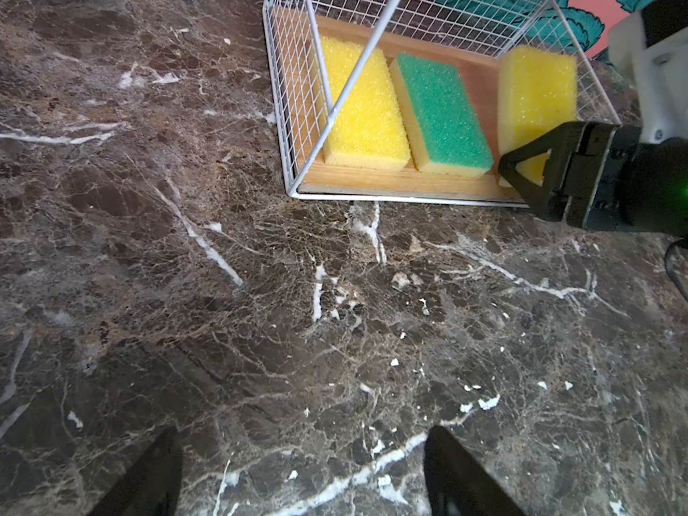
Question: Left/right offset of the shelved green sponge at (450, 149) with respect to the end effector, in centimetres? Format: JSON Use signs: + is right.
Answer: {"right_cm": 14.0}

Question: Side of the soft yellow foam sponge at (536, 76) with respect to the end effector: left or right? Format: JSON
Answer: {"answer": "right"}

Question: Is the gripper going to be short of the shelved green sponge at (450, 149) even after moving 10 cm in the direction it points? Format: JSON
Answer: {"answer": true}

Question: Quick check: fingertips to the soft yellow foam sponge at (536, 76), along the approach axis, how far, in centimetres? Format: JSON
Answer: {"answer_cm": 27.6}

